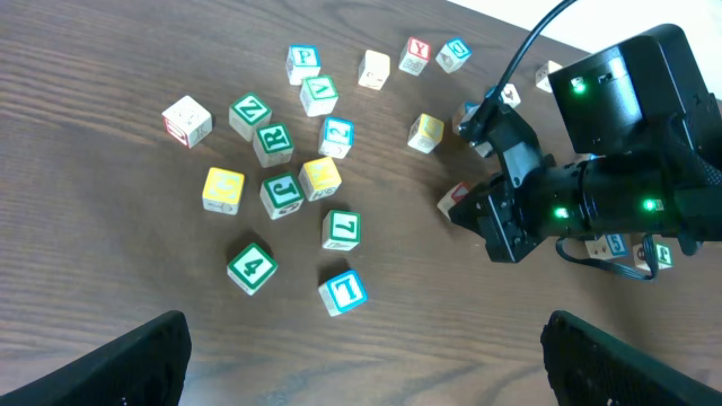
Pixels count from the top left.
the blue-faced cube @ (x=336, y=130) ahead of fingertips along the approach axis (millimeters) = 307
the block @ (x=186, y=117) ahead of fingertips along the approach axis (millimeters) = 263
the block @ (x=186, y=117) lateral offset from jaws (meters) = left 0.162
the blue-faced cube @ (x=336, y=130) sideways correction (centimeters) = left 2.8
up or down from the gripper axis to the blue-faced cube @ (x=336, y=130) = down
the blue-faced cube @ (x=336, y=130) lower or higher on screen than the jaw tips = higher
